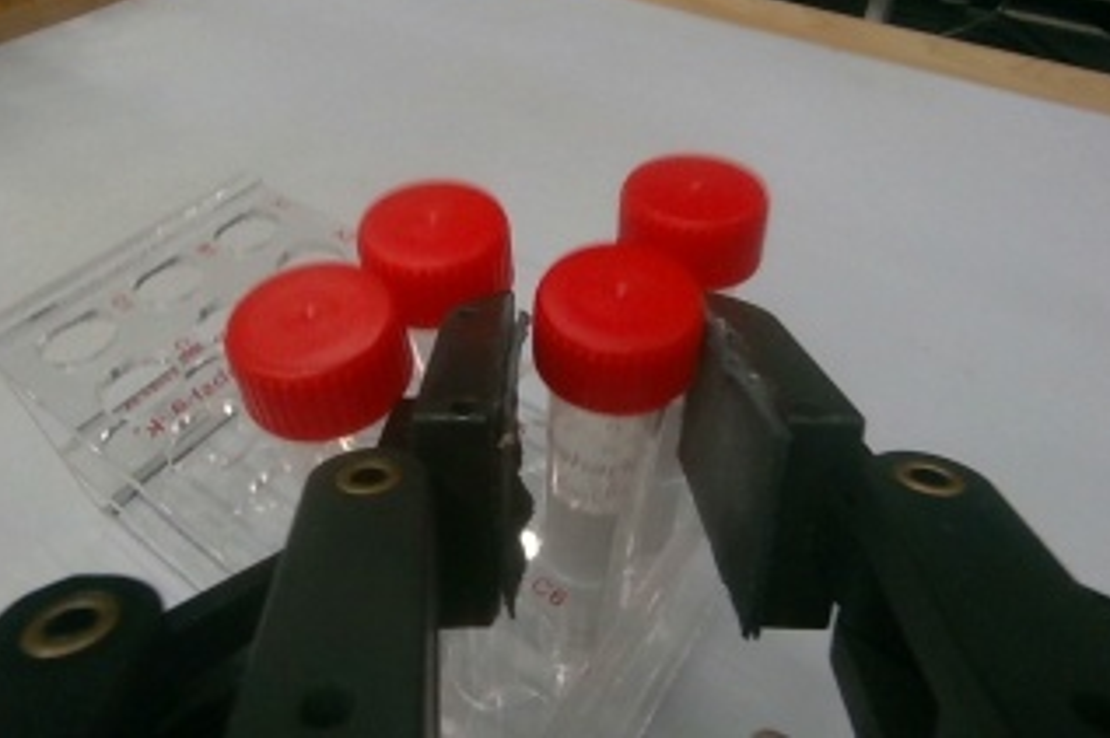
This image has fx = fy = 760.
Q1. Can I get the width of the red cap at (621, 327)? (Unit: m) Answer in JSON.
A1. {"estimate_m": 0.018}

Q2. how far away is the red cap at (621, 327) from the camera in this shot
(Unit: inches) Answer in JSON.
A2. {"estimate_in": 3.2}

